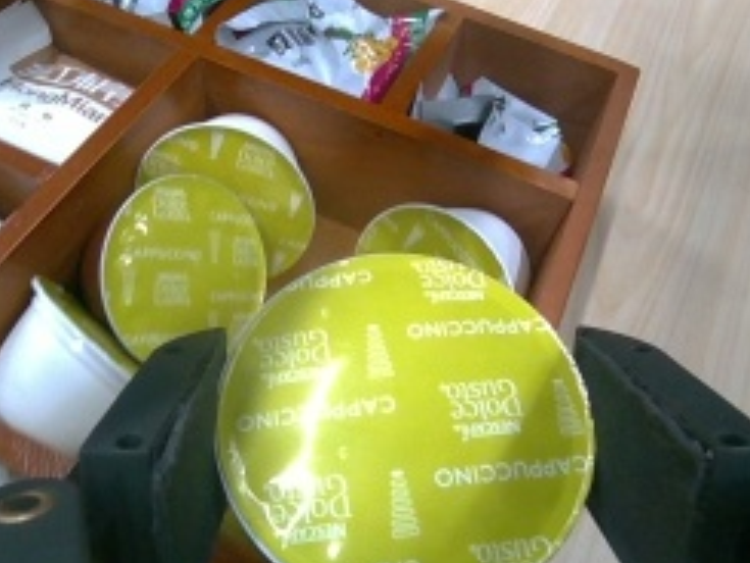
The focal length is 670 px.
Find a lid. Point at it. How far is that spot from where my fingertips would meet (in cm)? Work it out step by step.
Where the fingertips would meet: at (393, 381), depth ≈ 11.4 cm
Lid: at (405, 429), depth ≈ 8.0 cm
Forward = object depth - fingertip depth = 8.0 - 11.4 = -3.4 cm
Right of the fingertips ≈ -0.1 cm
Down from the fingertips ≈ 0.4 cm
Straight-line distance = √(forward² + right² + down²) = √((-3.4)² + (-0.1)² + 0.4²) = 3.4 cm
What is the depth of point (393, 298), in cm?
8.7
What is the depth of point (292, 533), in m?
0.076
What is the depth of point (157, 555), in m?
0.069
